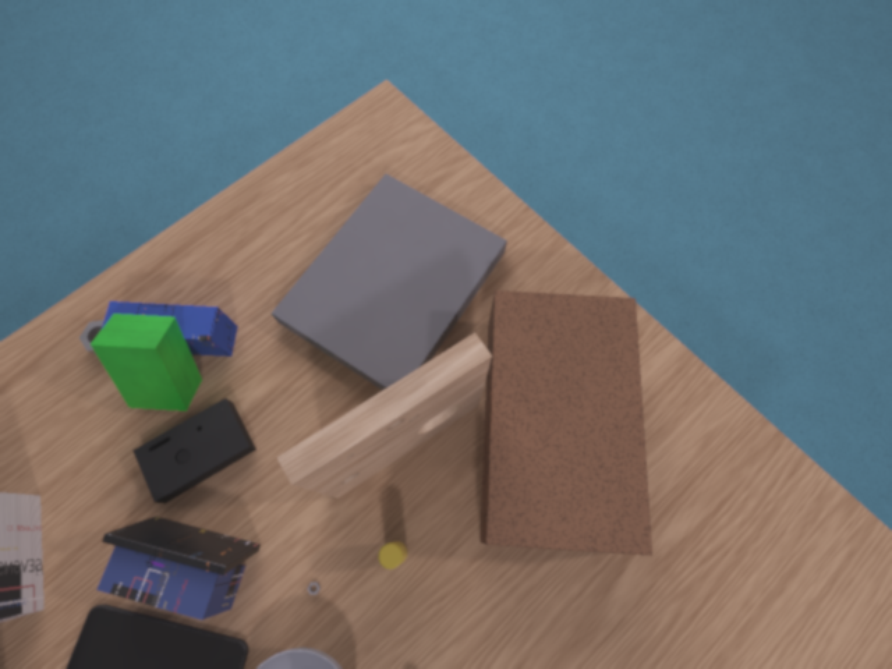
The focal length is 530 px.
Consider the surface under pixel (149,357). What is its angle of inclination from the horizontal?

63°

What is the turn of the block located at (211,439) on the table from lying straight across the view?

32°

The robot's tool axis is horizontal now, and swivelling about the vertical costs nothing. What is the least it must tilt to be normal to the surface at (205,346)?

0°

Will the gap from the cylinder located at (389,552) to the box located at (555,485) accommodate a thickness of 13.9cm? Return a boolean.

false

